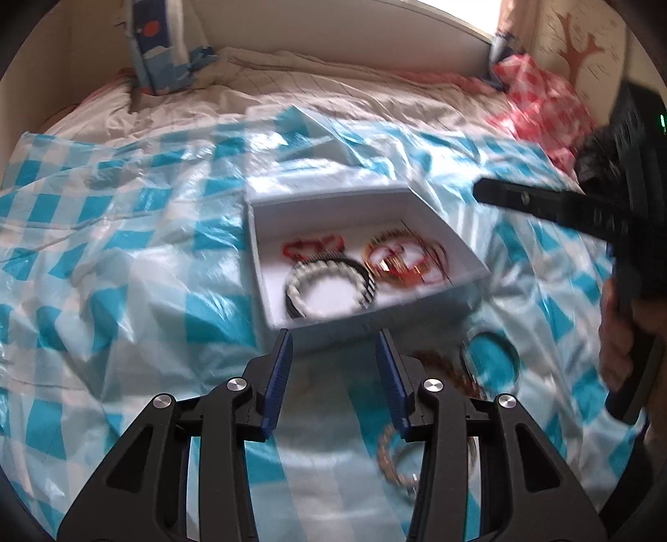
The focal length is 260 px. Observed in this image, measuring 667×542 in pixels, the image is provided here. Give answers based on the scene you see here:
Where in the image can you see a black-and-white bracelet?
(329, 288)

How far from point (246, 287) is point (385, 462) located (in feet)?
0.581

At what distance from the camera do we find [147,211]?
0.273 metres

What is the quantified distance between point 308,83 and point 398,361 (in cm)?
79.6

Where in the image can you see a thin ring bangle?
[492,361]

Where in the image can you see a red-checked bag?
(538, 104)

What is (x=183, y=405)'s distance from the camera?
0.070 metres

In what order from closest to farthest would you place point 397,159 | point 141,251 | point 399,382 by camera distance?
1. point 399,382
2. point 141,251
3. point 397,159

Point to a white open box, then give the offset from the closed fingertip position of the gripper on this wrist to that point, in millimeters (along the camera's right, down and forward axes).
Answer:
(267, 234), offset (-65, -73, 124)

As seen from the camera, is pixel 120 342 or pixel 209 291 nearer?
pixel 120 342

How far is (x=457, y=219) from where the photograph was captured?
0.291m

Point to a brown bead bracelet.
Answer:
(394, 459)

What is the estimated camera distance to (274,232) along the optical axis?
257 millimetres

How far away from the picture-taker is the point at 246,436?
0.064 m

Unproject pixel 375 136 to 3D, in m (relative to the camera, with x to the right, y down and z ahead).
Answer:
(0.084, -0.256, 0.434)

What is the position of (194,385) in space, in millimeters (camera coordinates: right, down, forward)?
(-100, 83, 154)

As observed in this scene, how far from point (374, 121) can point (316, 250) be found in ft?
1.445

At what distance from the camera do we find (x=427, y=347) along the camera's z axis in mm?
194

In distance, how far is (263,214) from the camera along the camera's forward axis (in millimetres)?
240

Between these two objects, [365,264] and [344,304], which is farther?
[365,264]

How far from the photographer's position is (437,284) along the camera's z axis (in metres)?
0.232

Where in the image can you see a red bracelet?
[313, 248]

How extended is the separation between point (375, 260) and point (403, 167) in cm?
20.2
